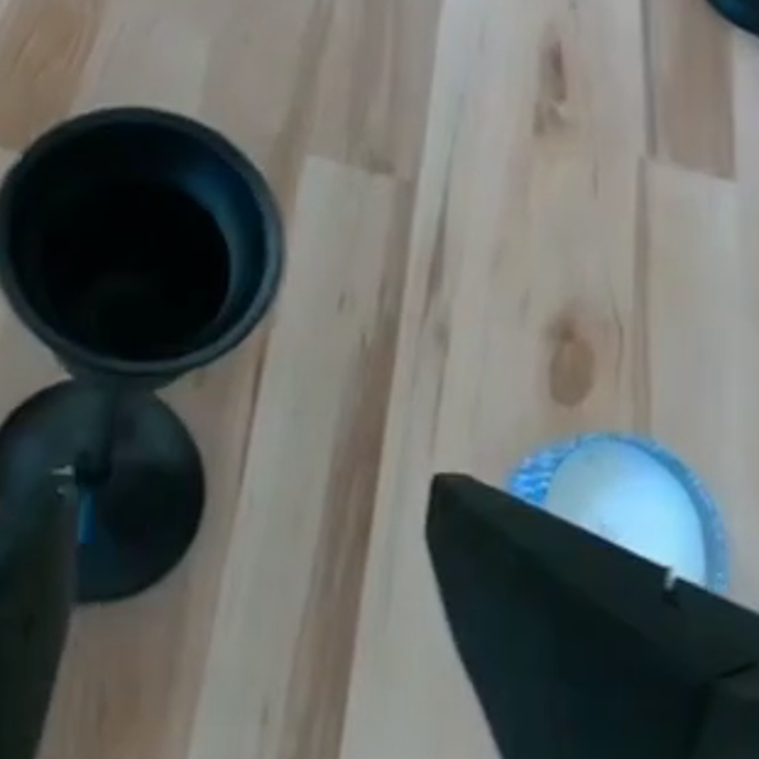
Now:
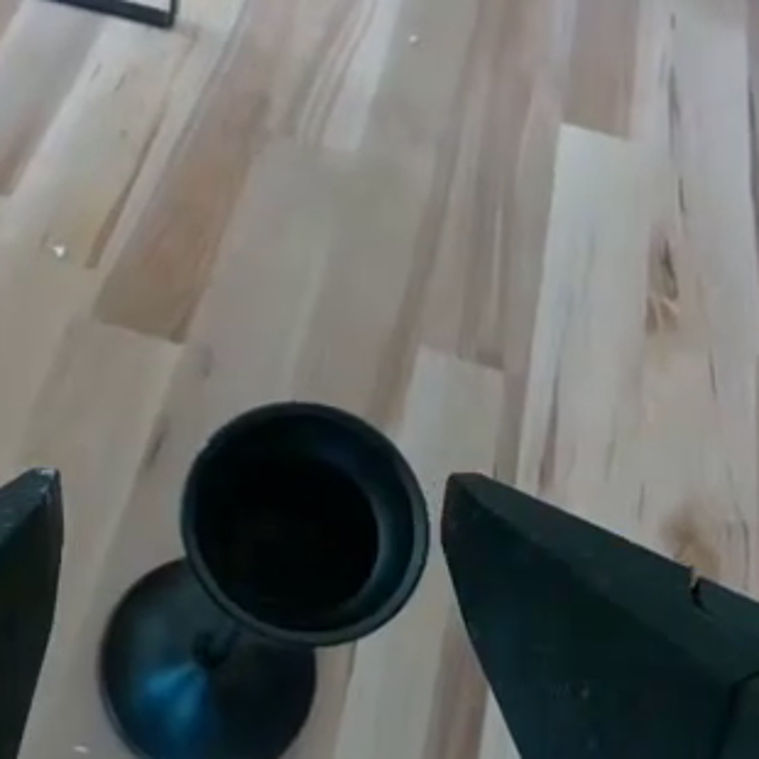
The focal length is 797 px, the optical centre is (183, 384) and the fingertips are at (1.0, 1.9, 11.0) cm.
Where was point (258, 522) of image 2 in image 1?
[110, 280]
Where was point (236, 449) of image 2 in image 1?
[60, 165]
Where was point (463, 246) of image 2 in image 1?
[352, 45]
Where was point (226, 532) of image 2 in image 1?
[71, 295]
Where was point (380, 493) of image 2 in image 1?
[230, 215]
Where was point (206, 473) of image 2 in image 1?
[26, 193]
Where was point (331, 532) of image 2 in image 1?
[185, 268]
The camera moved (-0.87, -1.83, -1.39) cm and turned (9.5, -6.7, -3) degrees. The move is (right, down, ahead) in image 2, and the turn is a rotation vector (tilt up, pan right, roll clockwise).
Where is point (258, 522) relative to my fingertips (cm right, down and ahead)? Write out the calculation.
Same point in image 1: (110, 280)
Lens distortion: small
Corrected for the turn = (110, 280) rotated by (-9.5, 6.7, 3) degrees = (206, 412)
Parallax in y = 412 - 522 = -110 px
Pixels from centre = 412 - 384 = 28 px
Depth = (focal length * move down - pixels from centre * move ahead) / parallax = (797 * (-1.83) - 28 * (-1.39)) / (-110) = (-1458.51 - (-38.92)) / (-110) = -1419.59 / (-110) = 12.9 cm
Right of the camera = (x - centre x) * depth / focal length = (258 - 183) * 12.9 / 797 = 1.2 cm
Down from the camera = (y - centre y) * depth / focal length = (522 - 384) * 12.9 / 797 = 2.2 cm
From the fingertips = (right, down, depth) - fingertips = (1.2, 2.2, 12.9) - (1.0, 1.9, 11.0) = (0.2, 0.3, 1.9) cm
Would closing now pinch that exact spot? no
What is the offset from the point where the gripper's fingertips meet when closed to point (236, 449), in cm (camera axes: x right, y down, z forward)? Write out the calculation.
Same point in image 1: (60, 165)
Lens distortion: small
Corrected for the turn = (60, 165) rotated by (-9.5, 6.7, 3) degrees = (164, 300)
Parallax in y = 300 - 449 = -149 px
Pixels from centre = 300 - 384 = -84 px
Depth = (focal length * move down - pixels from centre * move ahead) / parallax = (797 * (-1.83) - (-84) * (-1.39)) / (-149) = (-1458.51 - 116.76) / (-149) = -1575.27 / (-149) = 10.6 cm
Right of the camera = (x - centre x) * depth / focal length = (236 - 183) * 10.6 / 797 = 0.7 cm
Down from the camera = (y - centre y) * depth / focal length = (449 - 384) * 10.6 / 797 = 0.9 cm
From the fingertips = (right, down, depth) - fingertips = (0.7, 0.9, 10.6) - (1.0, 1.9, 11.0) = (-0.3, -1.0, -0.4) cm
Would closing now pinch that exact spot? maybe
